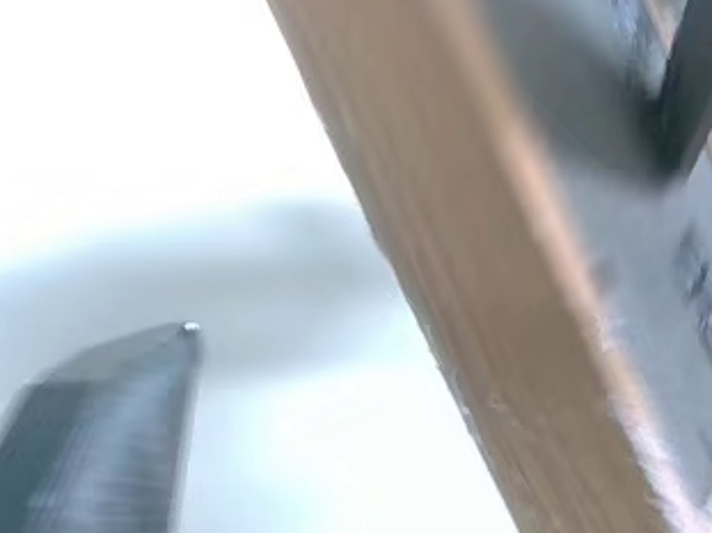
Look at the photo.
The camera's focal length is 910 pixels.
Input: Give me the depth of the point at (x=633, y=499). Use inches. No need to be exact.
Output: 4
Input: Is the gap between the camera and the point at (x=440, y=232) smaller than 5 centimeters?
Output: No.
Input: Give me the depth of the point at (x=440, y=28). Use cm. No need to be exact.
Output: 9
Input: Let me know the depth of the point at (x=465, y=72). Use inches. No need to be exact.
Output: 4
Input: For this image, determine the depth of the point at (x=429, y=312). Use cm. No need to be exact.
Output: 10
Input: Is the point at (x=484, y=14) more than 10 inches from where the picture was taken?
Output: No.
